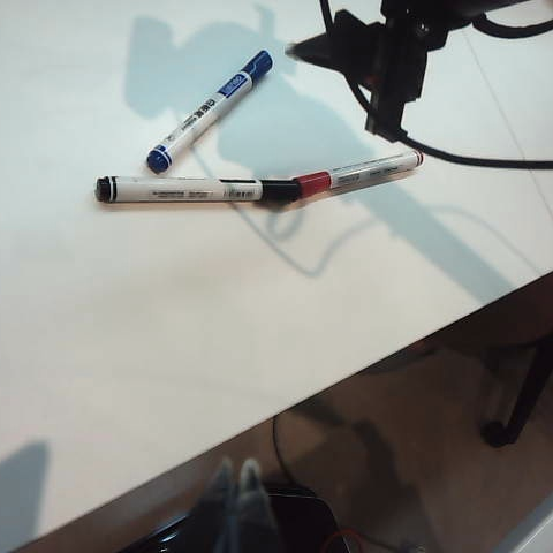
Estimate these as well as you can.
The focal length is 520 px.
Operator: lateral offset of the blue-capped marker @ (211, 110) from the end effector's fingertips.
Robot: Maybe 1.9 inches to the left.
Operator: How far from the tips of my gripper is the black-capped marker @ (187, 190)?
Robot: 11.1 inches.
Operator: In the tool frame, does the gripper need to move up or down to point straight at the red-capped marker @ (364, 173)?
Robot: In gripper coordinates, the vertical direction toward the red-capped marker @ (364, 173) is down.
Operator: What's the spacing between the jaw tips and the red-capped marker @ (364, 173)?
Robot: Something like 14.5 inches.
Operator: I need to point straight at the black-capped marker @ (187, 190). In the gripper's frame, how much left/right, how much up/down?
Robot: Shift 2.4 inches to the left and 1.6 inches down.
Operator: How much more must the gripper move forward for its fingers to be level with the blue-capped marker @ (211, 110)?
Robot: 12.8 inches forward.
